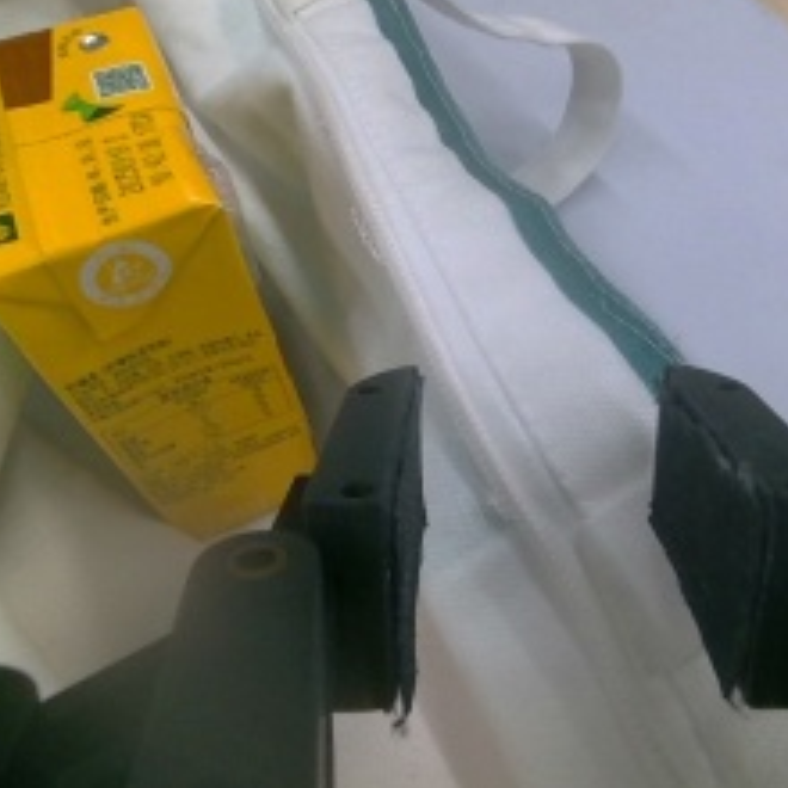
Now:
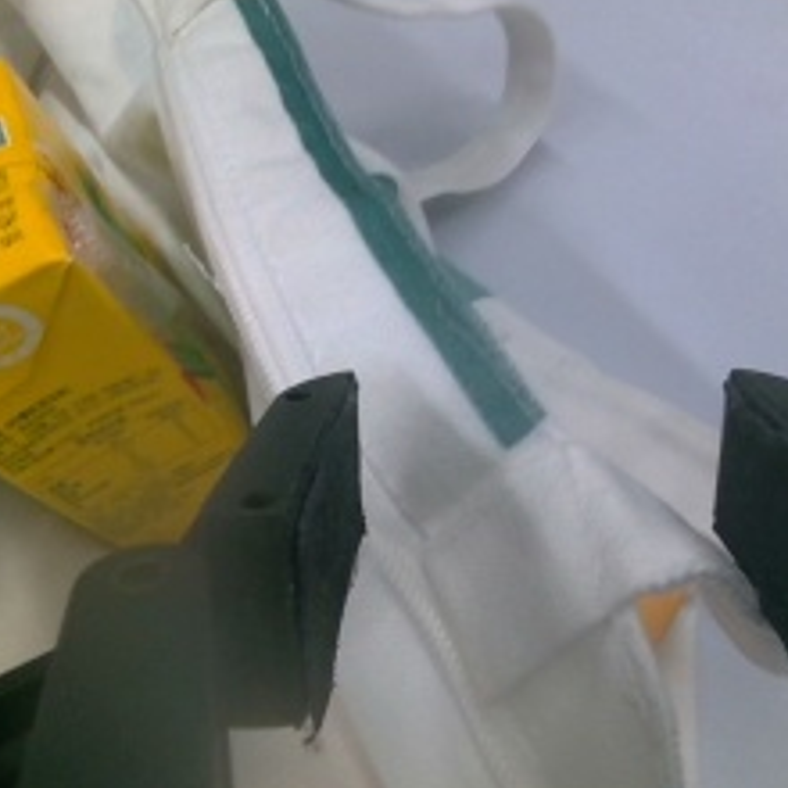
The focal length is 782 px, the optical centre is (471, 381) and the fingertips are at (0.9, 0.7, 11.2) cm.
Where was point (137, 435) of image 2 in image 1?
[216, 398]
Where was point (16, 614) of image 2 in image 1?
[51, 577]
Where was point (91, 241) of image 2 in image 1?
[225, 193]
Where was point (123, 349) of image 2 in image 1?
[234, 306]
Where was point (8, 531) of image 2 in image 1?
[42, 486]
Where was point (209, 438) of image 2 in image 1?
[281, 413]
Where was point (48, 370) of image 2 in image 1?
[159, 317]
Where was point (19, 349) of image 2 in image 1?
[144, 290]
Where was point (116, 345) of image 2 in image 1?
[229, 302]
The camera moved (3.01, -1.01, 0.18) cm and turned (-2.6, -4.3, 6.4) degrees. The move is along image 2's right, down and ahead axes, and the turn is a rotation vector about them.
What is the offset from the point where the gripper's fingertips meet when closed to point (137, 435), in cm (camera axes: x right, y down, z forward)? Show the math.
Match in image 1: (216, 398)
Lens distortion: small
With the camera's turn undone = (216, 398) rotated by (2.6, 4.3, -6.4) degrees = (281, 387)
Shift in x = 281 − 137 = 144 px
Pixels from centre = 281 − 471 = -190 px
Depth = (focal length × move right − pixels from centre × move ahead) / shift = (782 × 3.01 − (-190) × 0.18) / 144 = (2353.82 − (-34.2)) / 144 = 2388.02 / 144 = 16.6 cm
Right of the camera = (x − centre x) × depth / focal length = (137 − 471) × 16.6 / 782 = -7.1 cm
Down from the camera = (y − centre y) × depth / focal length = (435 − 381) × 16.6 / 782 = 1.1 cm
Offset = (right, down, depth) − fingertips = (-7.1, 1.1, 16.6) − (0.9, 0.7, 11.2) = (-8.0, 0.4, 5.4) cm
Between the fingers? no
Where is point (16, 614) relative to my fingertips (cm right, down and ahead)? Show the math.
Match in image 1: (51, 577)
Lens distortion: small
With the camera's turn undone = (51, 577) rotated by (2.6, 4.3, -6.4) degrees = (149, 574)
Shift in x = 149 − 16 = 133 px
Pixels from centre = 149 − 471 = -322 px
Depth = (focal length × move right − pixels from centre × move ahead) / shift = (782 × 3.01 − (-322) × 0.18) / 133 = (2353.82 − (-57.96)) / 133 = 2411.78 / 133 = 18.1 cm
Right of the camera ≈ -10.7 cm
Down from the camera ≈ 5.5 cm
Offset = (right, down, depth) − fingertips = (-10.7, 5.5, 18.1) − (0.9, 0.7, 11.2) = (-11.6, 4.8, 6.9) cm
Between the fingers? no
